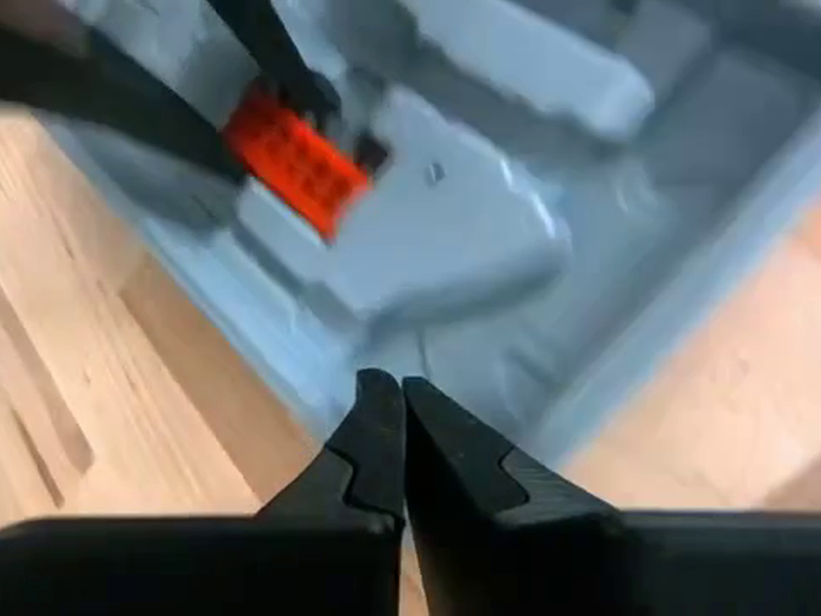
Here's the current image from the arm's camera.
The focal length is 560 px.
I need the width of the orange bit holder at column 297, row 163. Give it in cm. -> about 2.0 cm
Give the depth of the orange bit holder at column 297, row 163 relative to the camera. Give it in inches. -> about 6.0 in
